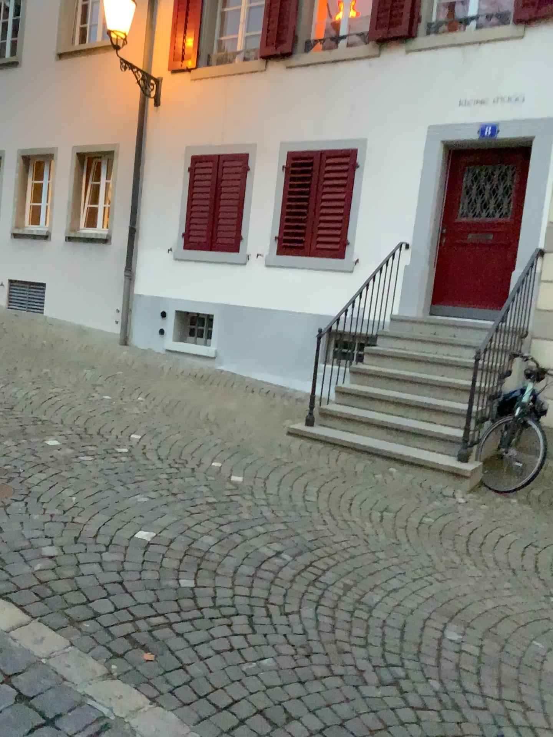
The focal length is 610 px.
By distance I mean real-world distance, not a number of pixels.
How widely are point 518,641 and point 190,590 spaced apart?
152 cm

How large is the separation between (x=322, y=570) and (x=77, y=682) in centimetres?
144

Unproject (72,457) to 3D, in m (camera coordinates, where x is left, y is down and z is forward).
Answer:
(1.40, 0.67, 4.20)

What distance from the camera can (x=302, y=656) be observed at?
95.3 inches

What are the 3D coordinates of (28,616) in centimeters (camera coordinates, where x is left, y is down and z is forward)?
(95, 98, 235)

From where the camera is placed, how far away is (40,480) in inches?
146

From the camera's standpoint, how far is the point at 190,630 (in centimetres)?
246

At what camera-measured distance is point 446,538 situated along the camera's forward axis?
12.8 feet

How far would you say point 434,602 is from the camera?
9.97 ft

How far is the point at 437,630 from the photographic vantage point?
2777mm

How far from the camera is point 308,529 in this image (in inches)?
144

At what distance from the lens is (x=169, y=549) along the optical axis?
3.11 m

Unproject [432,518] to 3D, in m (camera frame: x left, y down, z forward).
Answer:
(-1.08, 1.09, 4.22)

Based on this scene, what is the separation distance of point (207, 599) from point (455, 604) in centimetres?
125

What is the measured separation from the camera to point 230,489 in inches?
163
